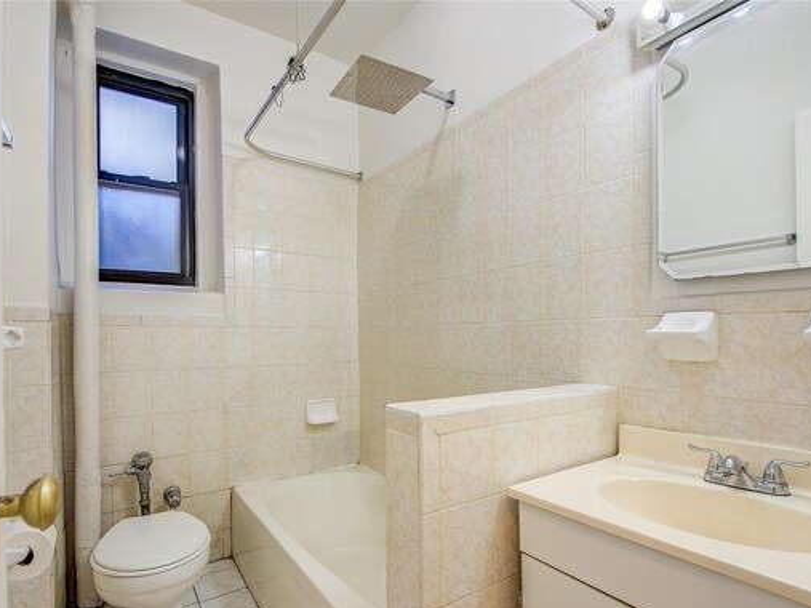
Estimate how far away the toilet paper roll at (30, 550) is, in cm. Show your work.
Edges: (19, 520), (19, 581)
Physical size ≈ 7.9 cm
Size in the image = 581 − 520 = 61 px
Focal length ≈ 430 px
Depth = focal length × physical size ÷ size in the image = 430 × 7.9 ÷ 61 = 55.7 cm
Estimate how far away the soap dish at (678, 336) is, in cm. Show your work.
Edges: (646, 333), (718, 333)
Physical size ≈ 19.7 cm
Size in the image = 718 − 646 = 72 px
Depth = focal length × physical size ÷ size in the image = 430 × 19.7 ÷ 72 = 117.7 cm
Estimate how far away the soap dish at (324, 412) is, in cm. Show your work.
Edges: (305, 412), (338, 412)
Physical size ≈ 19.3 cm
Size in the image = 338 − 305 = 33 px
Depth = focal length × physical size ÷ size in the image = 430 × 19.3 ÷ 33 = 251.5 cm
